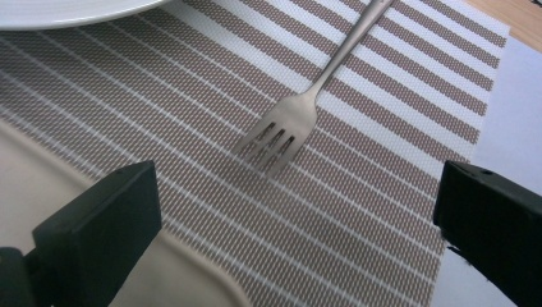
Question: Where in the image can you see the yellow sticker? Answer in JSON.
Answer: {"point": null}

